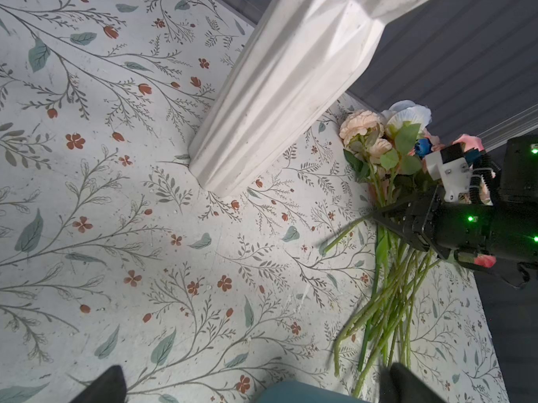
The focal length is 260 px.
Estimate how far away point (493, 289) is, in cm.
64.1
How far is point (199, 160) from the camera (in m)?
0.285
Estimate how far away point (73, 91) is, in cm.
26.7
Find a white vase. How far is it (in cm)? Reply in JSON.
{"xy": [308, 52], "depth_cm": 16.9}
